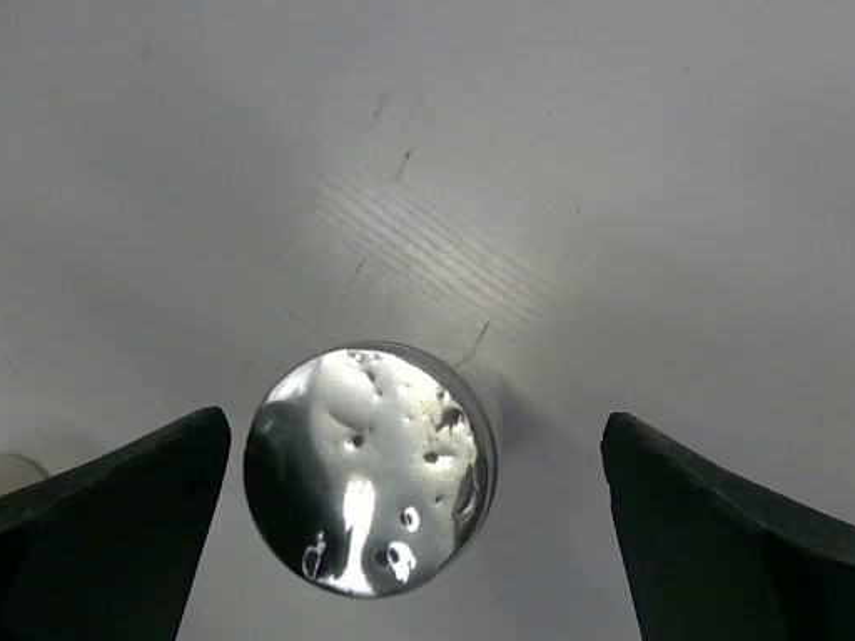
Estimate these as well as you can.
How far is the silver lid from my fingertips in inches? 0.6
